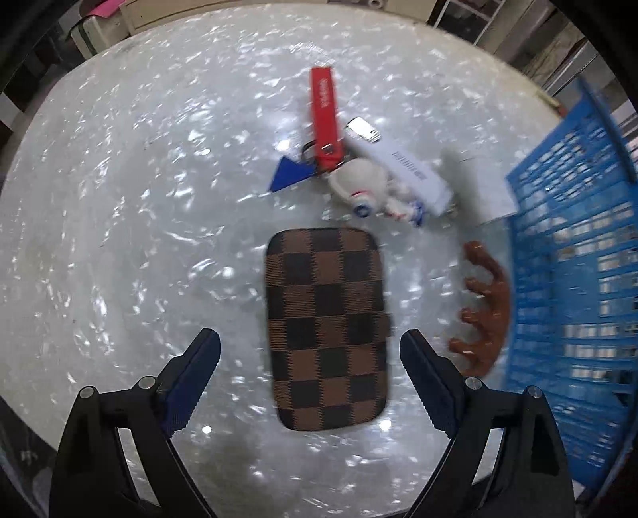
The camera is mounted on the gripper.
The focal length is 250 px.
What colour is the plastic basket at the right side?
The basket is blue.
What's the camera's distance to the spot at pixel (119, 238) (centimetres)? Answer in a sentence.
The spot at pixel (119, 238) has a depth from the camera of 13.2 centimeters.
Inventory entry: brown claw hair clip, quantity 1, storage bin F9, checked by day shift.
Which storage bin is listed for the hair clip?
The hair clip is listed in storage bin F9.
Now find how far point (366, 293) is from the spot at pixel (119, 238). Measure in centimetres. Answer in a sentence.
The distance separating the spot at pixel (119, 238) and point (366, 293) is roughly 17.0 centimeters.
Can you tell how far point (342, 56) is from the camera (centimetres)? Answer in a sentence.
Along the camera's viewing axis, point (342, 56) is 17.8 centimeters out.
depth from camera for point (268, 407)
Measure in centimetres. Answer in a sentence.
Along the camera's viewing axis, point (268, 407) is 12.5 centimeters out.
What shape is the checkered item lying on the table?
A rectangle with rounded corners
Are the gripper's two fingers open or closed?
Open
